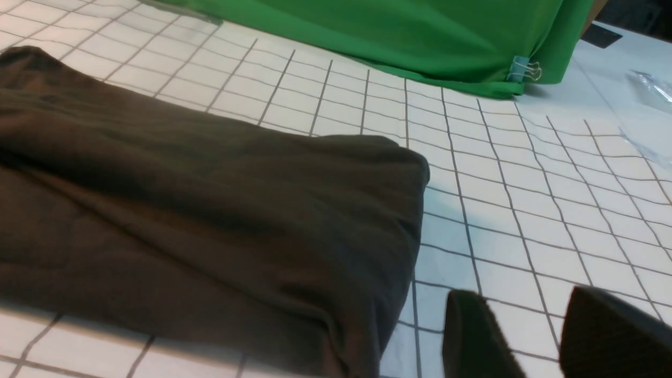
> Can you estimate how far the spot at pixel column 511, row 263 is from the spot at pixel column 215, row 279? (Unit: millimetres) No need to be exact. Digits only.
229
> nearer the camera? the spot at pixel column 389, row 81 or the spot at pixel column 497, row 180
spot at pixel column 497, row 180
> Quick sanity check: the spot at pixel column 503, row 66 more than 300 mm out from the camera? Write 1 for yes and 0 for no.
1
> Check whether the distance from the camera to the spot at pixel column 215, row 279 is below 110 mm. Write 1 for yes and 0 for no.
0
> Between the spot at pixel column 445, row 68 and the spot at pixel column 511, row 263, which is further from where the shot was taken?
spot at pixel column 445, row 68
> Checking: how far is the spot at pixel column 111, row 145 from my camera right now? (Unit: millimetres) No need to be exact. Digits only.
267
